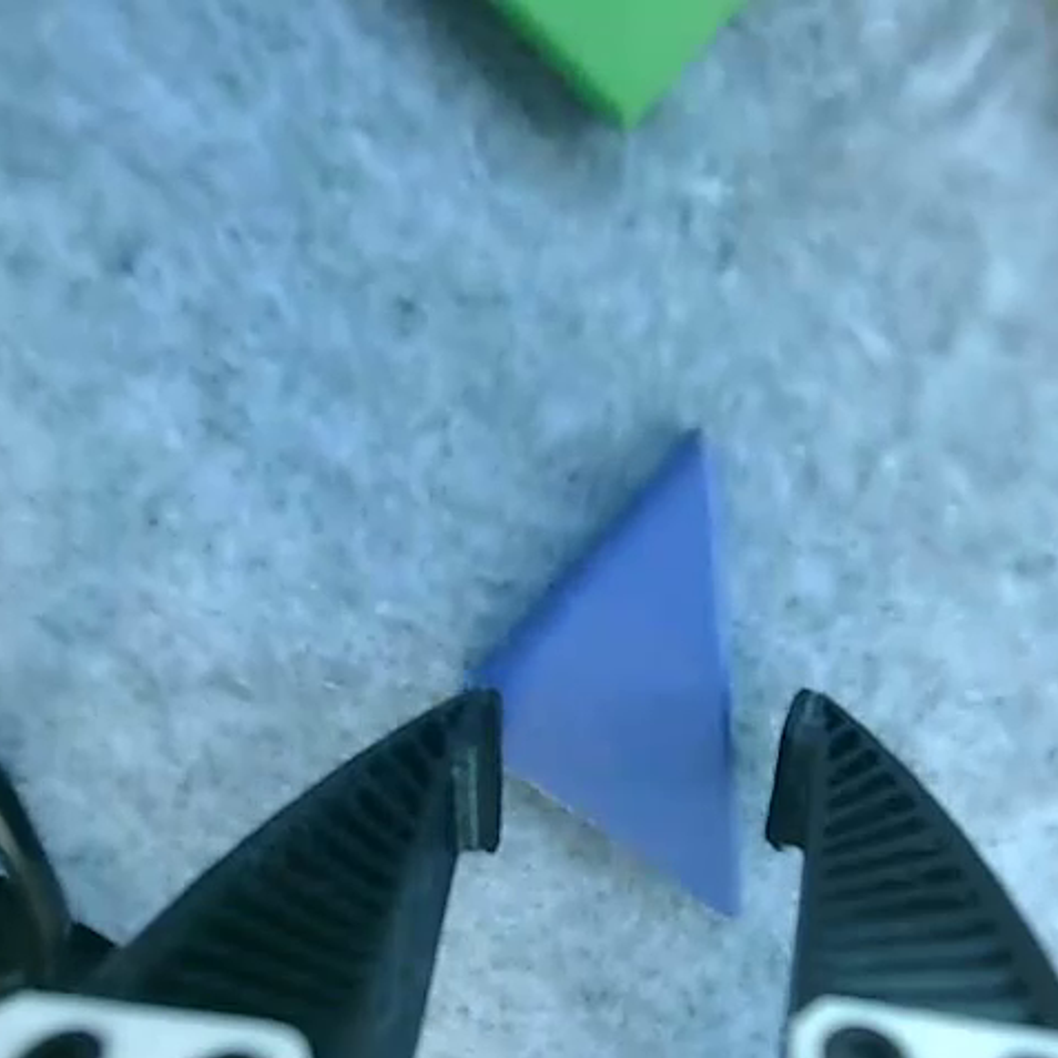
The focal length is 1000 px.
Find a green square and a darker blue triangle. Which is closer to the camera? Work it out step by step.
Green square: at (619, 49), depth: about 9.1 cm
Darker blue triangle: at (611, 677), depth: about 11.5 cm
Depths: 9.1 < 11.5
Answer: green square
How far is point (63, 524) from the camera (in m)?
0.120
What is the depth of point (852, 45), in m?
0.099
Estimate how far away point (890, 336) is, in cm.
10.9
